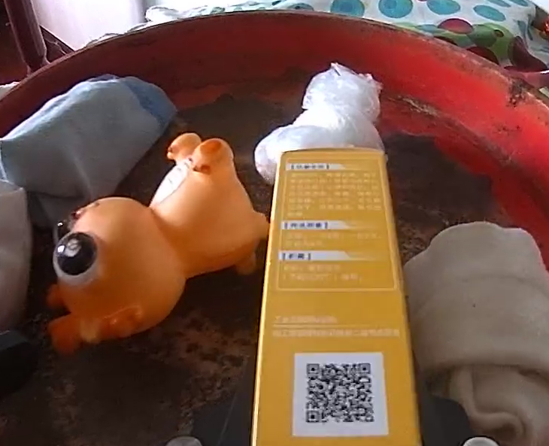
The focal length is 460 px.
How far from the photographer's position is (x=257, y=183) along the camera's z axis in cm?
20.9

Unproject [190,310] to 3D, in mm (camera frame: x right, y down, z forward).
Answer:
(-31, 32, 168)

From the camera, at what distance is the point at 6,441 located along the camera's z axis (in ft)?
0.434

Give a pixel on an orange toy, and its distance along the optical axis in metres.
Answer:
[155,256], 0.136 metres

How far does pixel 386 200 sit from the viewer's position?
11.5 cm

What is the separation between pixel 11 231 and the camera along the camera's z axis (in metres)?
0.151

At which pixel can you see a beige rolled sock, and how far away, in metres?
(497, 320), 0.109 metres

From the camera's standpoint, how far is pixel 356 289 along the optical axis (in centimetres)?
9.7

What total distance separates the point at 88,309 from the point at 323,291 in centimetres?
7.6

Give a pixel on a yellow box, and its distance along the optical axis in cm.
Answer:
[335, 313], 9.3 cm

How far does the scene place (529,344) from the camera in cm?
10.1

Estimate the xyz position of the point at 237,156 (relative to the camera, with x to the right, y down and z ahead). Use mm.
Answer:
(-18, -32, 221)

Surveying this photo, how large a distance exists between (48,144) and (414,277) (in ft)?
0.484

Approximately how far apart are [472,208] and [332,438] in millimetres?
152

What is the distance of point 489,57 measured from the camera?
10.95 inches

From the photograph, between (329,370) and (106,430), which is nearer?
(329,370)

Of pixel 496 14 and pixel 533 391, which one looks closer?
pixel 533 391

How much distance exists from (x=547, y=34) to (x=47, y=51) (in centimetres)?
155.8

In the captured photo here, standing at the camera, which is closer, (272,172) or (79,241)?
(79,241)

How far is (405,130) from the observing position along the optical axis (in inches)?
9.12
